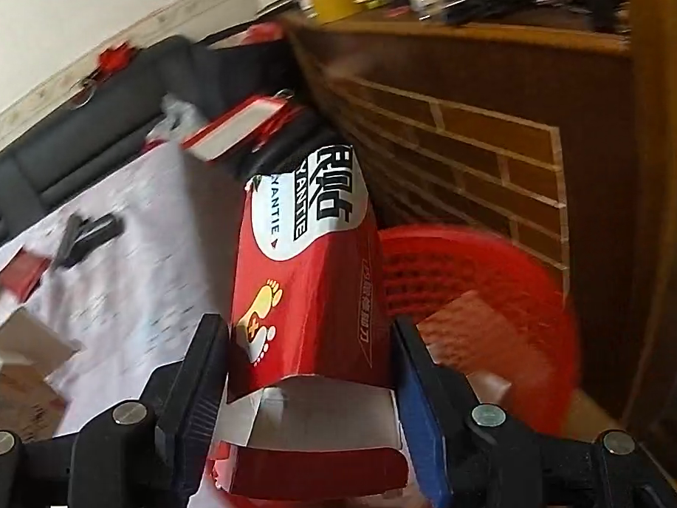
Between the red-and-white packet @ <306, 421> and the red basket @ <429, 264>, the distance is 21.8 cm.
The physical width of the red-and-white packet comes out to 3.8 cm.
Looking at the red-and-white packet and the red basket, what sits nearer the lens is the red-and-white packet.
